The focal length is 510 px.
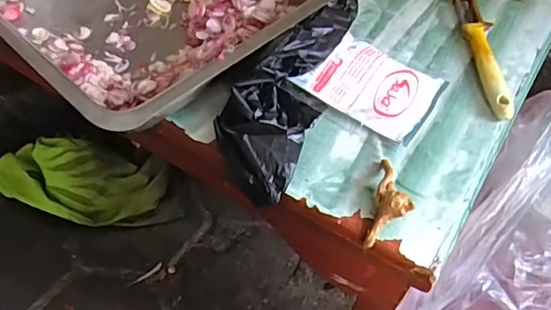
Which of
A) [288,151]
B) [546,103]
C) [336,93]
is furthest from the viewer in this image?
[546,103]

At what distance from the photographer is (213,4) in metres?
0.503

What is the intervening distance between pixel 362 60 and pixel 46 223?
53.8 centimetres

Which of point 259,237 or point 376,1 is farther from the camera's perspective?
point 259,237

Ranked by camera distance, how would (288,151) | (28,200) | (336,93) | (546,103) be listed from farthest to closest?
(28,200), (546,103), (336,93), (288,151)

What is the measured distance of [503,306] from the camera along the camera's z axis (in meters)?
0.528

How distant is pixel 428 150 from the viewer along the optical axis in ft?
1.406

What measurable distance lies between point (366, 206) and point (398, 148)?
2.51 inches

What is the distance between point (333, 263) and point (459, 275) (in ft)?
0.417

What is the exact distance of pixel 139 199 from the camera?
29.23 inches

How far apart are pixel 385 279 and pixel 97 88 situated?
287 millimetres

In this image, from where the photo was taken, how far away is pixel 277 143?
1.331 ft

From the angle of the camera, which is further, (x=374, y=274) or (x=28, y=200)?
(x=28, y=200)

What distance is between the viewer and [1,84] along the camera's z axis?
34.57 inches

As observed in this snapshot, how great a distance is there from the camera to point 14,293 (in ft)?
2.362

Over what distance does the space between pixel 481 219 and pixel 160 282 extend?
1.456 ft

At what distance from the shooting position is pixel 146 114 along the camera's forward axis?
1.222 feet

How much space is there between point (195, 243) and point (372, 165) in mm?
411

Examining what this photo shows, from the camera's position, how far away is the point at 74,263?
0.716 metres

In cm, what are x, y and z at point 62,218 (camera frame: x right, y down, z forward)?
(-30.7, 9.2, 73.9)

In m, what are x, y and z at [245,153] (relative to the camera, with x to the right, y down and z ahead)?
(-0.023, -0.001, 0.394)

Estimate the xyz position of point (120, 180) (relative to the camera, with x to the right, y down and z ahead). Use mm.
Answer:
(-221, 36, 729)

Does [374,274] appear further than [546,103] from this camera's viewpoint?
No
